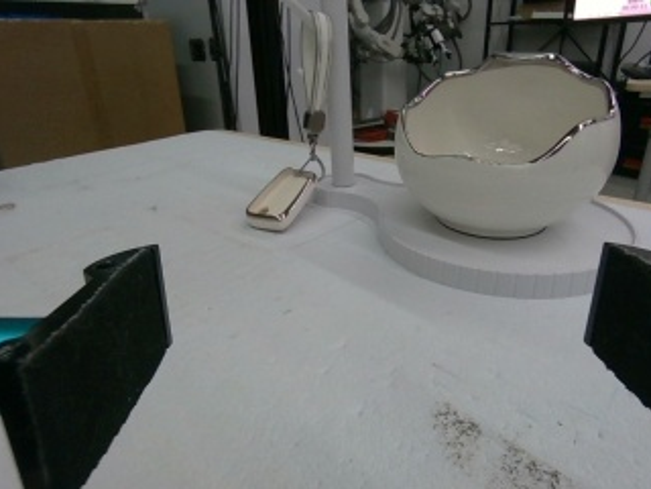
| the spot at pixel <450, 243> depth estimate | 28 centimetres |
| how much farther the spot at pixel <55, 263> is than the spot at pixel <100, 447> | 24 centimetres |
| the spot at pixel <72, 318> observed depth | 6 centimetres |
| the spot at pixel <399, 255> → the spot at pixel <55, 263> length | 24 centimetres |
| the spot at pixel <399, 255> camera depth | 28 centimetres |
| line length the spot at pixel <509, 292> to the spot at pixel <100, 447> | 22 centimetres |
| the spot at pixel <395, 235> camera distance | 29 centimetres |
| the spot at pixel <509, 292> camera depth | 24 centimetres |
